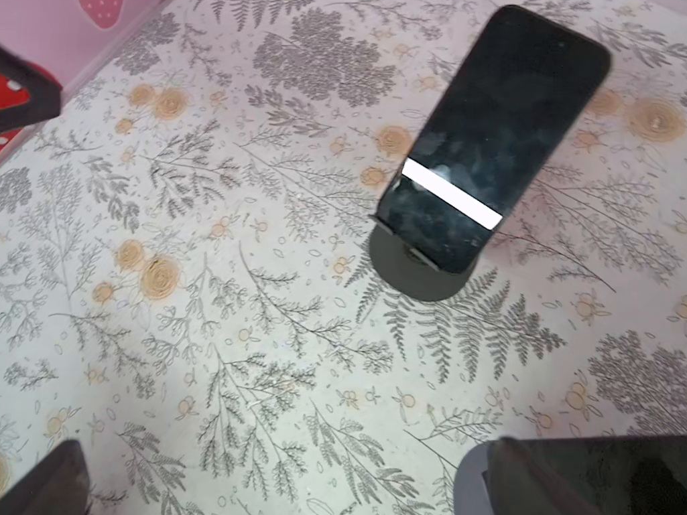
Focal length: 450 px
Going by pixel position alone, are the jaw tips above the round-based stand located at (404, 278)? no
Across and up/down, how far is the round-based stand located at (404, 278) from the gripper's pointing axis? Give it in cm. 9.2 cm to the right and 11.6 cm down
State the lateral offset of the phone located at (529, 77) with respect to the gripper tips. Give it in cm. 13.8 cm to the right
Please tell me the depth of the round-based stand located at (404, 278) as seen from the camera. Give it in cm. 36.1 cm
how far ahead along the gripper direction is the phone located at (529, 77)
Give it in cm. 20.5 cm
